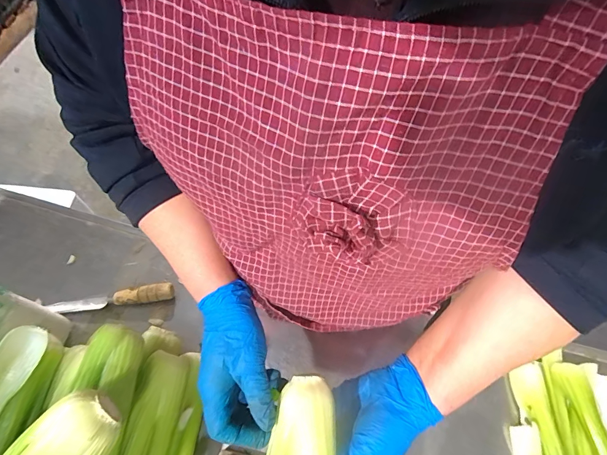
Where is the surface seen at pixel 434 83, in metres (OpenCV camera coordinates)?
(0.057, -0.062, 0.154)

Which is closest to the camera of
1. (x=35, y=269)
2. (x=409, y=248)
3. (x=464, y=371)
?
(x=409, y=248)

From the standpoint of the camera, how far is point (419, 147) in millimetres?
171

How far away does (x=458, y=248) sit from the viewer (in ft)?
0.691

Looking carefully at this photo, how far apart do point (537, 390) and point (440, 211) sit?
16.99 inches

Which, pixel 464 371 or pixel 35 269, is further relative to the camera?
pixel 35 269

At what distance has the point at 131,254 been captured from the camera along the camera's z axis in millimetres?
600

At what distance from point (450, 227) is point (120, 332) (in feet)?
1.183

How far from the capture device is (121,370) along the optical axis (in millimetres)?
377

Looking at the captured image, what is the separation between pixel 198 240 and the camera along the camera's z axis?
34.3cm

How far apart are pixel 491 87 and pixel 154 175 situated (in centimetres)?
28.8

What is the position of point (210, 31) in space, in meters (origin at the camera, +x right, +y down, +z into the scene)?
(-0.046, -0.098, 0.177)

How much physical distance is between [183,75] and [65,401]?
1.012ft

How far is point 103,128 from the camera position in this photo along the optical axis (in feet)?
1.037

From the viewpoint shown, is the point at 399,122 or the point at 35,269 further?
the point at 35,269

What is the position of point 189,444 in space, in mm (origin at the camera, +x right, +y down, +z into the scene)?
(-137, 260, 428)

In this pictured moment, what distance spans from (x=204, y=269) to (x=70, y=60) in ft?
0.661

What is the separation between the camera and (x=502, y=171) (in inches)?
6.85

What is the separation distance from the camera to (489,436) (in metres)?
0.474

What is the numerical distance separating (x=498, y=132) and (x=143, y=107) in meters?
0.200

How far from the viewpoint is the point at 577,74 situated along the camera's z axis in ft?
0.462

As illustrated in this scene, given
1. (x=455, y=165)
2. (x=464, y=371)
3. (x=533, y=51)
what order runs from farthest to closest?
(x=464, y=371), (x=455, y=165), (x=533, y=51)

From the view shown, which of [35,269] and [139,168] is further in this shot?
[35,269]
